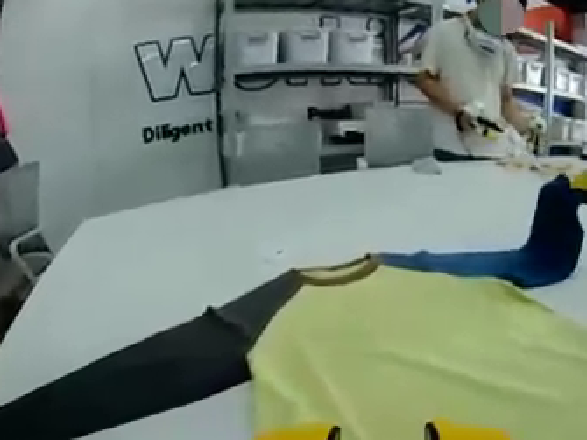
Tell me the distance from the viewpoint to the long-sleeved shirt seen at (449, 365). (Unit: centimeters) Number only. -> 30.0
Find the depth of the spot at (493, 174). (Unit: centimeters) Number only. -> 113.6
Which is more close to camera, the spot at (240, 85) or the spot at (270, 49)? -> spot at (270, 49)
Which of the spot at (137, 58) or the spot at (270, 283) is the shorter distance from the camera? -> spot at (270, 283)
How far from the camera would you say the spot at (190, 361) is in centimeters? Number only. -> 35.2
Depth of the spot at (463, 207) from the viewer in centimeters? Number only. -> 77.6
